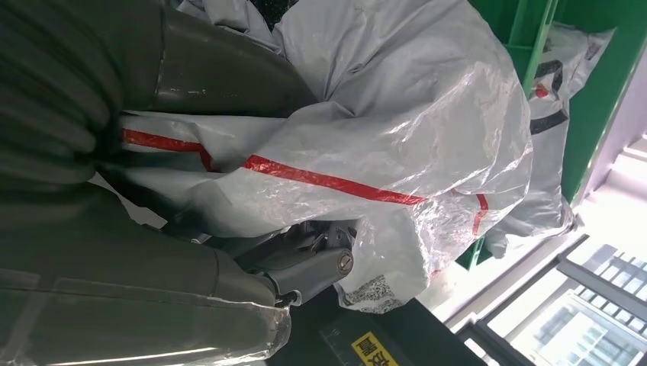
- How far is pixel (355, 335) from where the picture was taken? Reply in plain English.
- Looks like 284 millimetres.
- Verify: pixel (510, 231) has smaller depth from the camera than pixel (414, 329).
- nope
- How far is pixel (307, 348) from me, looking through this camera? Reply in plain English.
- Maybe 281 millimetres.
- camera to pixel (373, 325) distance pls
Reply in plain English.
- The camera is 289 millimetres from pixel (373, 325).
